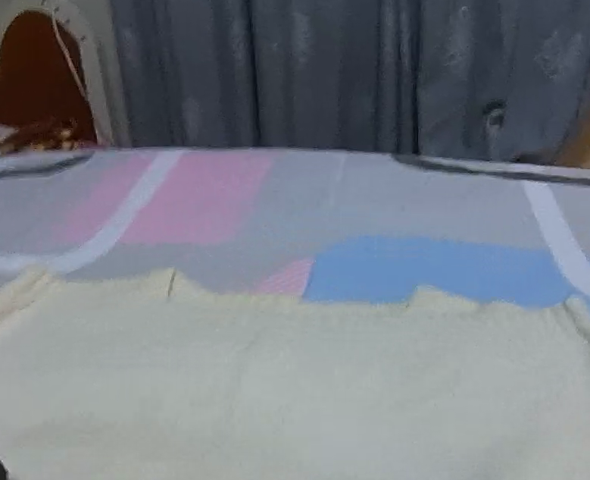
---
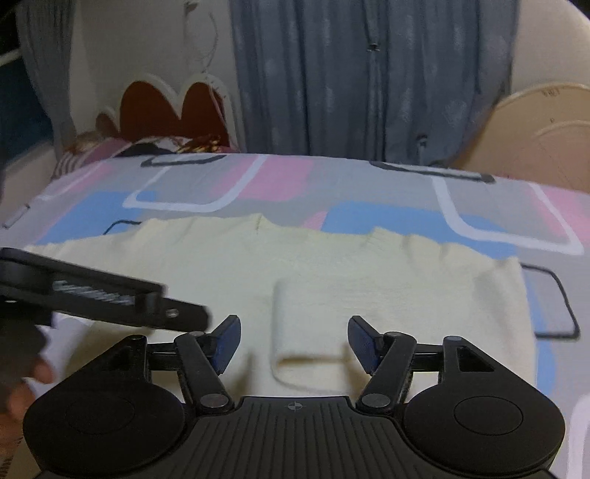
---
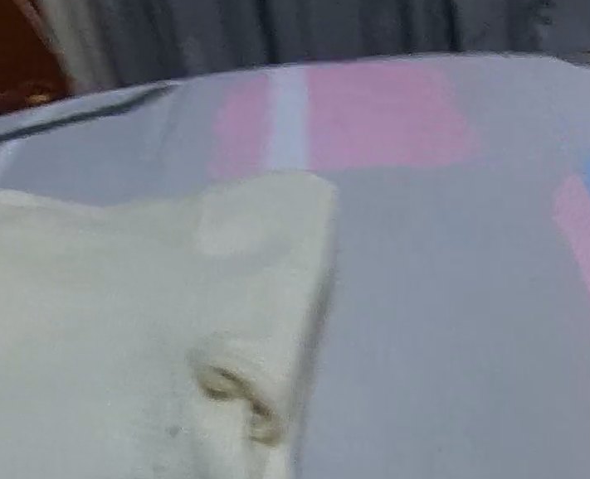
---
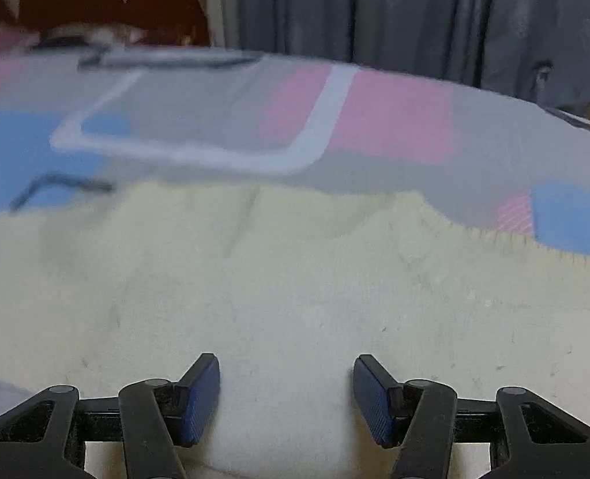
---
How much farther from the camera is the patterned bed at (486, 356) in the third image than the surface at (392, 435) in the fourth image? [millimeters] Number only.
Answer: 98
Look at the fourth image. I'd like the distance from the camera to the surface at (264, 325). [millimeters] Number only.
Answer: 174
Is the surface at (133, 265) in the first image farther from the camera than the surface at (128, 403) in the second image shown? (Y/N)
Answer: Y.
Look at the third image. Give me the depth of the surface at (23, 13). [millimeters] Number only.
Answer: 1263
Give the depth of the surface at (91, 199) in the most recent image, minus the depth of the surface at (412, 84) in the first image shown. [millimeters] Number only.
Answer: -992
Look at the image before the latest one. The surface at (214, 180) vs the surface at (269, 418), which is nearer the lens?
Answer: surface at (269, 418)
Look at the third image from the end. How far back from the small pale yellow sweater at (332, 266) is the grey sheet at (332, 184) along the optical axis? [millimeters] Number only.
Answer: 154
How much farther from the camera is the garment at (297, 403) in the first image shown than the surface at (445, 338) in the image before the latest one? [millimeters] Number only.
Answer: 38
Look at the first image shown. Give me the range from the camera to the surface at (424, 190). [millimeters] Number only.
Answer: 456
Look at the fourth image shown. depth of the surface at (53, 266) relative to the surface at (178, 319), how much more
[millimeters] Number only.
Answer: 37
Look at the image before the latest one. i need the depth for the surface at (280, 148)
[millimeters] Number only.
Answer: 360
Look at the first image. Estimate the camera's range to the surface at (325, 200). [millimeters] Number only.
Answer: 445
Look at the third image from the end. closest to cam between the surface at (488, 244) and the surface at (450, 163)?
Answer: surface at (488, 244)
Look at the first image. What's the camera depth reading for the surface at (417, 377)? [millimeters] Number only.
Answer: 253
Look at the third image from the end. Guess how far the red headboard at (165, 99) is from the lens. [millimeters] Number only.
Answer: 1397
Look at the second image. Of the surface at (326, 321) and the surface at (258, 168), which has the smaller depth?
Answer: surface at (326, 321)
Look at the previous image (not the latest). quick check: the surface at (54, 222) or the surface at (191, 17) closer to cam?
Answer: surface at (54, 222)
